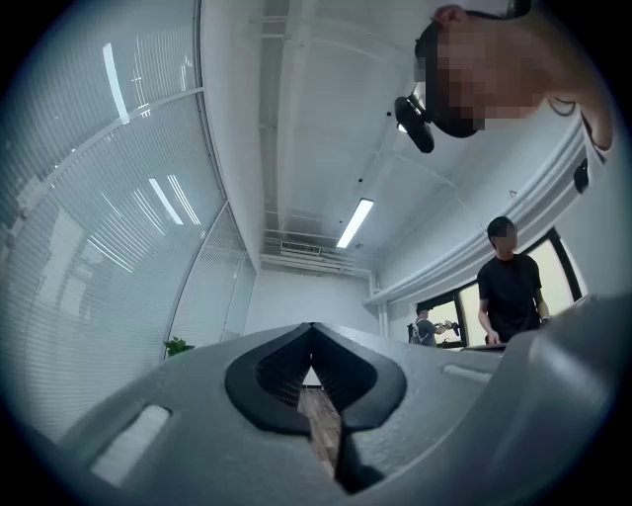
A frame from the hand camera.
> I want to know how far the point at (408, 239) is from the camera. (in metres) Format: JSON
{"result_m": 3.014}
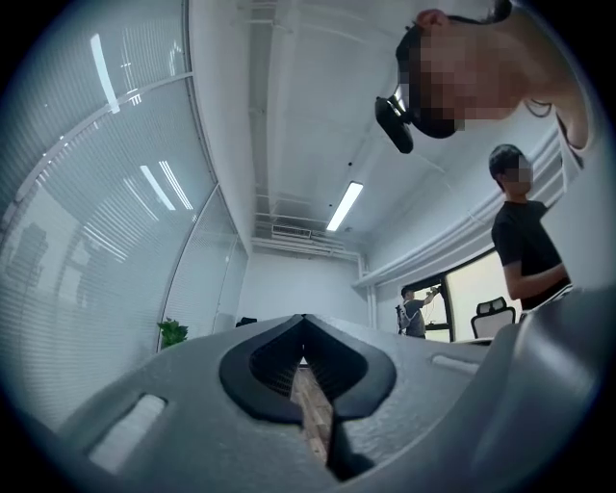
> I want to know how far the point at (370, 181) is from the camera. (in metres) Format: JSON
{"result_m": 2.439}
